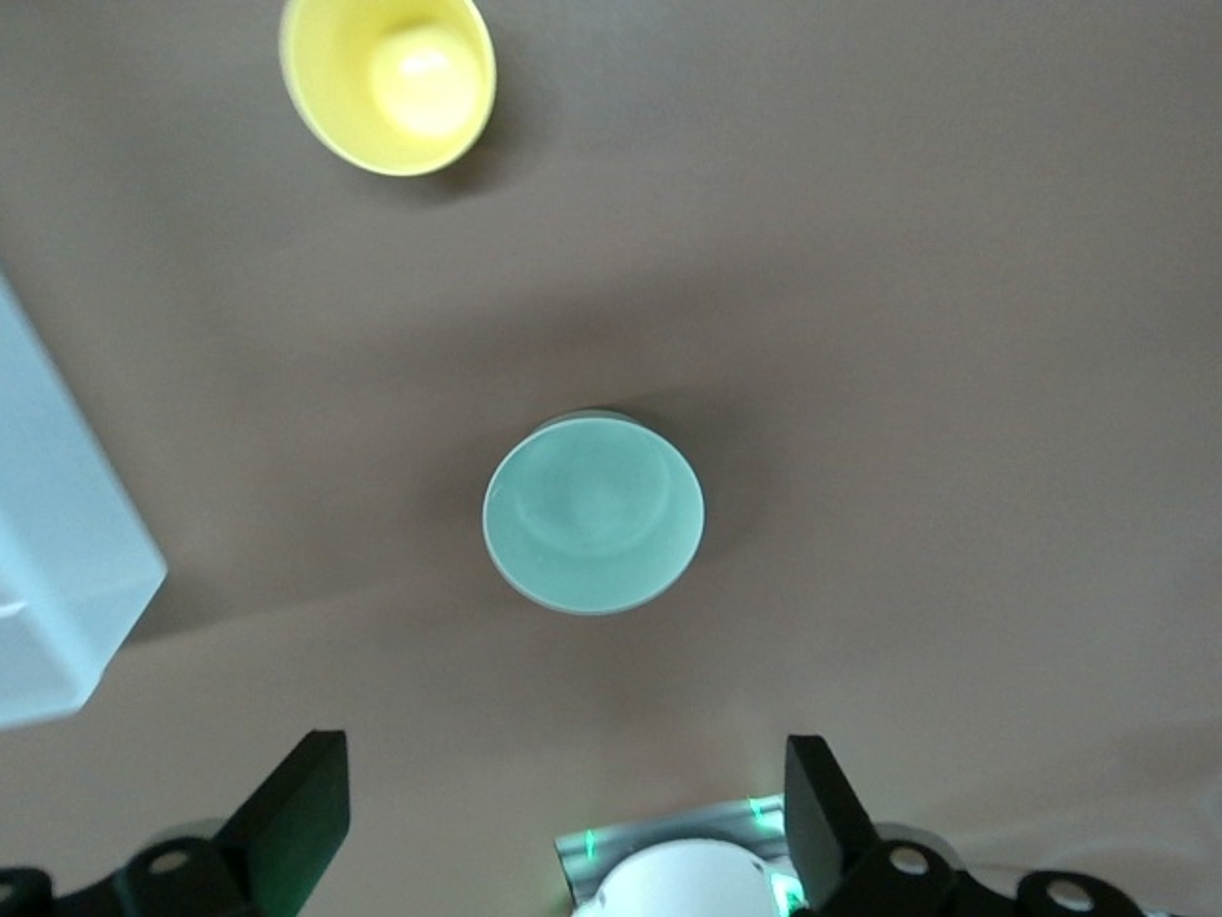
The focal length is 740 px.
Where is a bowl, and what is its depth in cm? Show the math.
Pixel: (596, 505)
Endpoints: (520, 590), (667, 443)
Apparent span = sqrt((667 - 520)^2 + (590 - 443)^2) = 208 px
Actual span: about 12.0 cm
Distance = focal length * actual span / apparent span = 740 * 12.0 / 208 = 42.7 cm
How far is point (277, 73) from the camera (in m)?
0.343
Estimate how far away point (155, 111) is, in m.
0.346
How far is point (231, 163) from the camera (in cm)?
35.8
